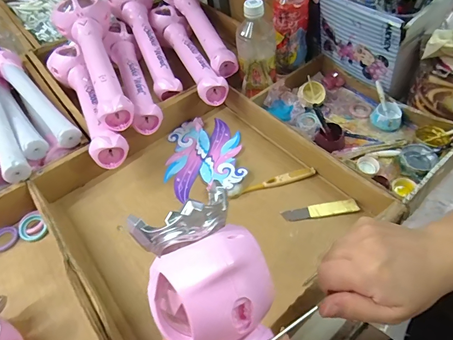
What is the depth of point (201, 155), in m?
0.55
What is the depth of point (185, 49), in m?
0.62
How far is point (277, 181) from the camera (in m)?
0.49
